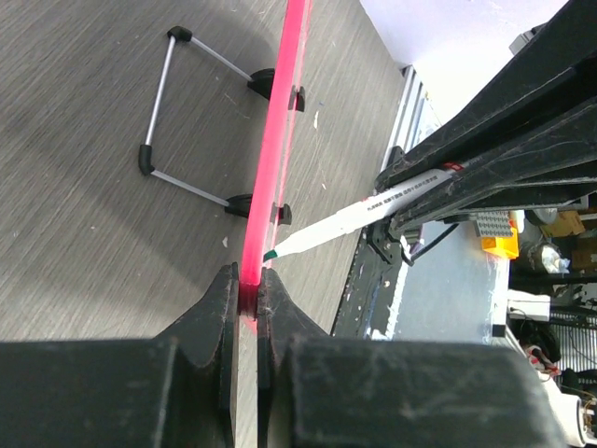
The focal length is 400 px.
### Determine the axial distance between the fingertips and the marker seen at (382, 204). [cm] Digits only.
2.4

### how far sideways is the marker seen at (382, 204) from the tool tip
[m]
0.053 to the right

